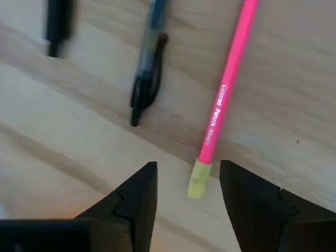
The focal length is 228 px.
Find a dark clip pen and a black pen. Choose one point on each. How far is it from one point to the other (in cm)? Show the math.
Dark clip pen: pixel (147, 66), depth ≈ 13.2 cm
Black pen: pixel (57, 26), depth ≈ 13.1 cm
Offset across the image ≈ 5.8 cm
Depth offset = 13.2 - 13.1 = 0.1 cm
Distance = sqrt(offset across the image^2 + depth offset^2) = sqrt(5.8^2 + 0.1^2) = 5.8 cm
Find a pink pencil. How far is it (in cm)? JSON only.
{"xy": [224, 101], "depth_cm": 13.2}
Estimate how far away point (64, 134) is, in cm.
14.7
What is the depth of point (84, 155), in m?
0.149
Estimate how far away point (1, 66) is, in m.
0.142
